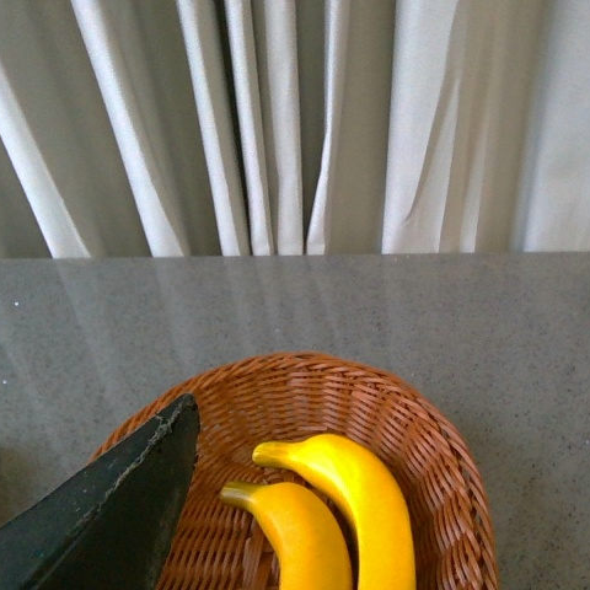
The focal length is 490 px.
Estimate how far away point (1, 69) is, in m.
0.515
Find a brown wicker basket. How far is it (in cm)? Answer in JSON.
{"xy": [256, 400], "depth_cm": 36.9}
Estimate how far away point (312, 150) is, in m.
0.581
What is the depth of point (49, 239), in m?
0.646
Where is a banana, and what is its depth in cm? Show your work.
Pixel: (300, 527)
Endpoints: (273, 547), (328, 510)
Apparent span = √((328 − 273)² + (547 − 510)²) = 66 px
Real span ≈ 3.7 cm
Distance = focal length × real span / apparent span = 490 × 3.7 / 66 = 27.5 cm
